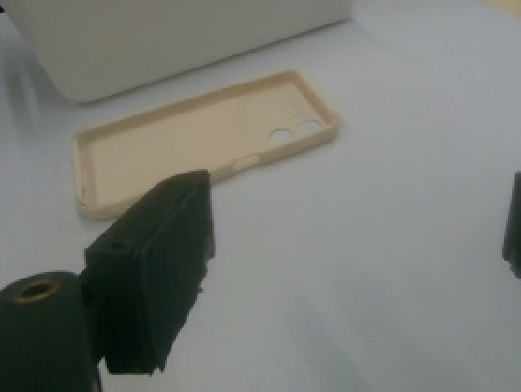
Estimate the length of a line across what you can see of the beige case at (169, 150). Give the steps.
Actual size ≈ 16.8 cm
Edge pixels: (75, 182), (324, 99)
Size in the image = √((324 − 75)² + (182 − 99)²) = 262 px
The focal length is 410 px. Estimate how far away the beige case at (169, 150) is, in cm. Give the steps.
Distance = focal length × actual size / size in the image = 410 × 16.8 / 262 = 26.3 cm
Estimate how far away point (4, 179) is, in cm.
25.7
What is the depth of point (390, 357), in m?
0.173
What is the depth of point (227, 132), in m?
0.280
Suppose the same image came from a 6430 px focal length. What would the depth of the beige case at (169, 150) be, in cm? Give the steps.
Distance = focal length × actual size / size in the image = 6430 × 16.8 / 262 = 412.3 cm
